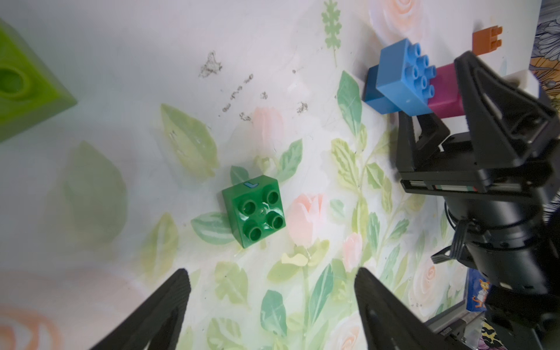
Operator: Nudge the green four-stud brick at (253, 210) a little leftward in the picture: are the light-blue studded brick at (403, 81) and the green four-stud brick at (253, 210) then closer together or further apart?
Robot: further apart
Operator: Would nudging the light-blue studded brick at (403, 81) a little to the right in the camera's view make the gap between the light-blue studded brick at (403, 81) and the gripper smaller or larger?
Robot: larger
